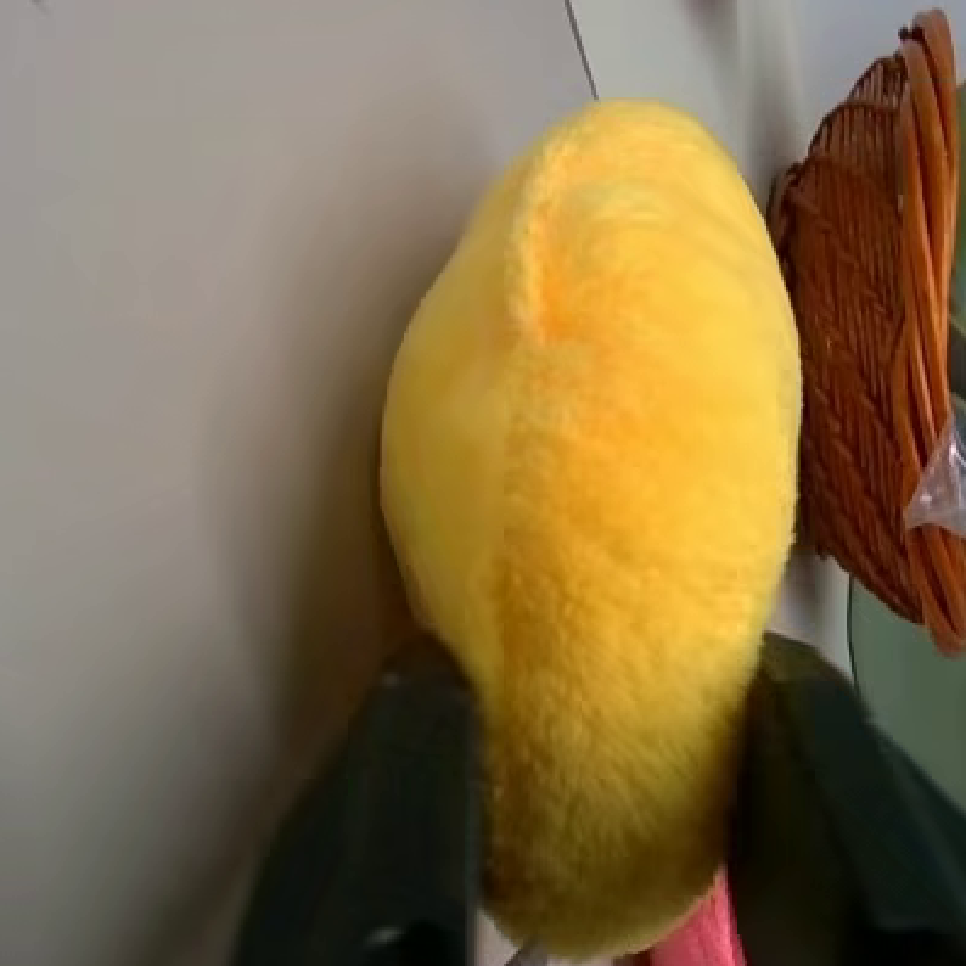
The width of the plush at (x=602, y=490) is 4.0 cm.
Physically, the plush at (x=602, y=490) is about 8.6 cm in length.
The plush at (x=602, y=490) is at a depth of 7.7 cm.
